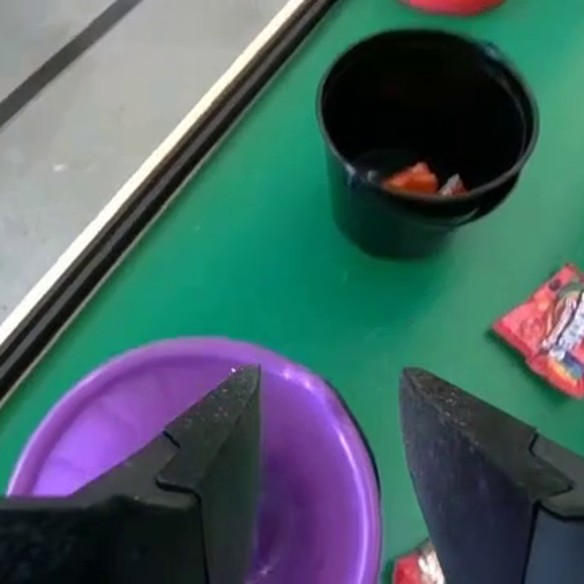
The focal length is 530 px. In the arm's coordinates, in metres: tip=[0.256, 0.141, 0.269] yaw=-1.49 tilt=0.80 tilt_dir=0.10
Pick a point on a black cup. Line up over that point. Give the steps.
Black cup: at (427, 98)
Spot straight below the gripper: (310, 502)
Gap right in the image: about 0.097 m
Gap up in the image: about 0.294 m
Image right, in the arm's axes = (cos(yaw), sin(yaw)) = (cos(-1.49), sin(-1.49)) = (0.081, -0.997)
Image up, in the arm's axes = (-sin(yaw), cos(yaw)) = (0.997, 0.081)
Move = gap right * image right + gap up * image up = 0.097 * (0.081, -0.997) + 0.294 * (0.997, 0.081) = (0.301, -0.073) m
New position = tip + move = (0.256, 0.141) + (0.301, -0.073) = (0.557, 0.068) m
Length of the move = sqrt(0.301^2 + (-0.073)^2) = 0.310 m
Lined up before moving (within 0.02 m)? 0.310 >= 0.02, so no
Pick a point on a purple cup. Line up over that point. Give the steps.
Purple cup: at (156, 395)
Spot straight below the gripper: (310, 502)
Gap right in the image: about -0.085 m
Gap up in the image: about 0.046 m
Image right, in the arm's axes = (cos(yaw), sin(yaw)) = (cos(-1.49), sin(-1.49)) = (0.081, -0.997)
Image up, in the arm's axes = (-sin(yaw), cos(yaw)) = (0.997, 0.081)
Move = gap right * image right + gap up * image up = -0.085 * (0.081, -0.997) + 0.046 * (0.997, 0.081) = (0.039, 0.088) m
New position = tip + move = (0.256, 0.141) + (0.039, 0.088) = (0.295, 0.229) m
Length of the move = sqrt(0.039^2 + 0.088^2) = 0.096 m
Lined up before moving (within 0.02 m)? 0.096 >= 0.02, so no
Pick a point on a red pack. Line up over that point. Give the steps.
Red pack: at (570, 323)
Spot straight below the gripper: (310, 502)
Gap right in the image: about 0.196 m
Gap up in the image: about 0.123 m
Image right, in the arm's axes = (cos(yaw), sin(yaw)) = (cos(-1.49), sin(-1.49)) = (0.081, -0.997)
Image up, in the arm's axes = (-sin(yaw), cos(yaw)) = (0.997, 0.081)
Move = gap right * image right + gap up * image up = 0.196 * (0.081, -0.997) + 0.123 * (0.997, 0.081) = (0.139, -0.185) m
New position = tip + move = (0.256, 0.141) + (0.139, -0.185) = (0.395, -0.044) m
Length of the move = sqrt(0.139^2 + (-0.185)^2) = 0.231 m
Lined up before moving (within 0.02 m)? 0.231 >= 0.02, so no
